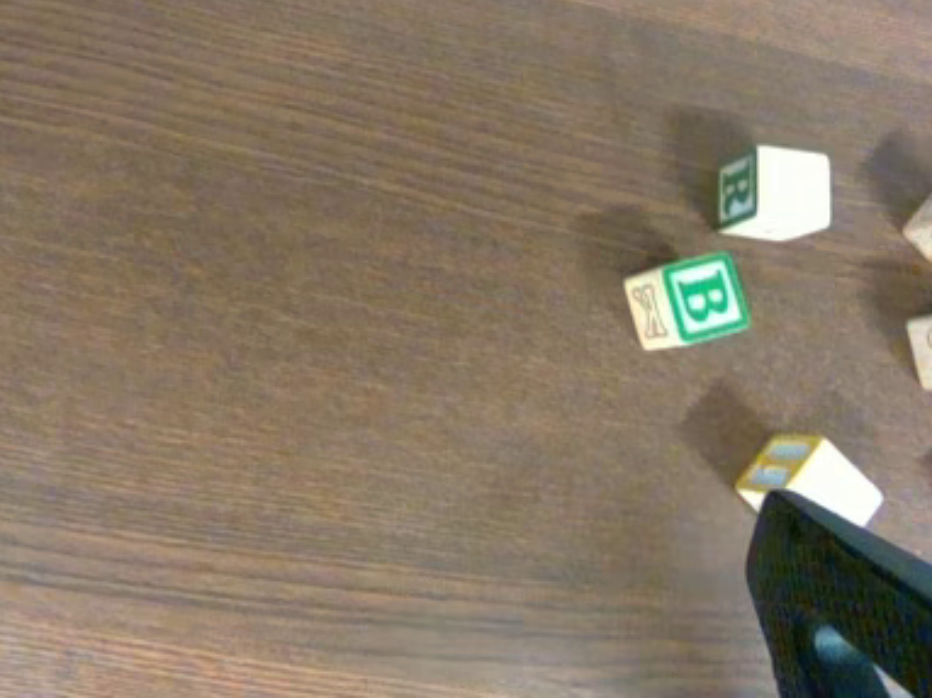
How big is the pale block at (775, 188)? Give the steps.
Physical span: about 3.7 cm
Edge pixels: (775, 147), (775, 239)
Span in pixels = 239 - 147 = 92 px
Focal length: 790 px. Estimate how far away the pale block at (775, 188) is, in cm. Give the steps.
Depth = focal length * physical span / span in pixels = 790 * 3.7 / 92 = 31.8 cm
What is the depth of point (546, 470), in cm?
30.6
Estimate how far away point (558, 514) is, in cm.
30.4
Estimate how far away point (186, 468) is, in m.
0.289
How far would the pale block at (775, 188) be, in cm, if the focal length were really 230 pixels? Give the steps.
Depth = focal length * physical span / span in pixels = 230 * 3.7 / 92 = 9.2 cm
